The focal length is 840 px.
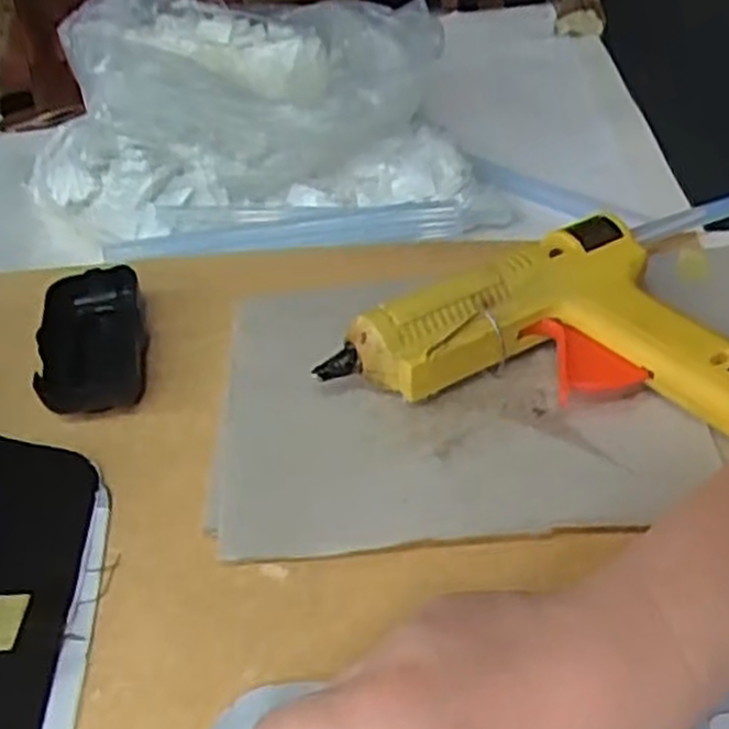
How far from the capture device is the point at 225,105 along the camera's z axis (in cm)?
64.4

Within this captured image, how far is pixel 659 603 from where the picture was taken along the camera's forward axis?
0.817 ft

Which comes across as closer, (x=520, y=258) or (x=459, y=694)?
(x=459, y=694)

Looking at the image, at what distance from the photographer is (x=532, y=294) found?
418 millimetres

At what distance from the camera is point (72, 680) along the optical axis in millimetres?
324

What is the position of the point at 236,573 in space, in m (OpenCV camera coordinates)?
(-0.053, 0.087, 0.353)

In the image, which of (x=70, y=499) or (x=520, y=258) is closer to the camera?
(x=70, y=499)

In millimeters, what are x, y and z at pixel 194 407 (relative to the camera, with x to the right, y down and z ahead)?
(-86, 22, 429)

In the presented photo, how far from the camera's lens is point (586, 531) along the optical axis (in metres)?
0.342

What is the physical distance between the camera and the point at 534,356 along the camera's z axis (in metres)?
0.432

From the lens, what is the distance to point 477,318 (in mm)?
409

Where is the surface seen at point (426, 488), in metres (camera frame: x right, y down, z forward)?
(0.027, 0.055, 0.370)

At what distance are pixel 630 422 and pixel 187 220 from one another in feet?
1.246

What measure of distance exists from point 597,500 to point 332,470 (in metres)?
0.116

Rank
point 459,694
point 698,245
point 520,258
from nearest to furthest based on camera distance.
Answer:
point 459,694, point 520,258, point 698,245

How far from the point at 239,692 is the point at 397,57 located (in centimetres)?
54.3

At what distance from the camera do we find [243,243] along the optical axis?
64.2cm

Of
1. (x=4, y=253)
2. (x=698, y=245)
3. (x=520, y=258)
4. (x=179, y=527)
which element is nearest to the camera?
(x=179, y=527)

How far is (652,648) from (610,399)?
180mm

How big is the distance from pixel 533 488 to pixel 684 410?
0.282 ft

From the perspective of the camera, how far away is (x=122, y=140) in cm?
64.5

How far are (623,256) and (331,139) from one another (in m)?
0.285

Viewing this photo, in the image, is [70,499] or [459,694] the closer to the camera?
[459,694]
